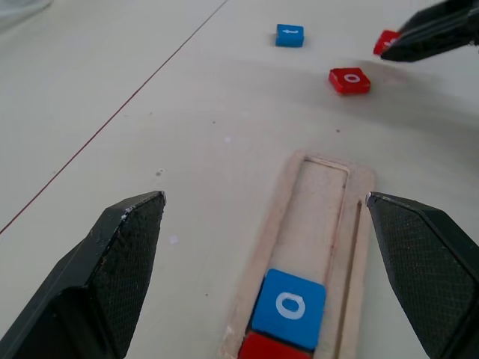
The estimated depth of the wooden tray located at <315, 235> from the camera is 176 millimetres.
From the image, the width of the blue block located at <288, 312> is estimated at 31 millimetres.
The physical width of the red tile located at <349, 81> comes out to 35 millimetres.
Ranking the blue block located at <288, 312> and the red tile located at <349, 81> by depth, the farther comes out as the red tile.
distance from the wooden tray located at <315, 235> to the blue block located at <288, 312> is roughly 51 millimetres
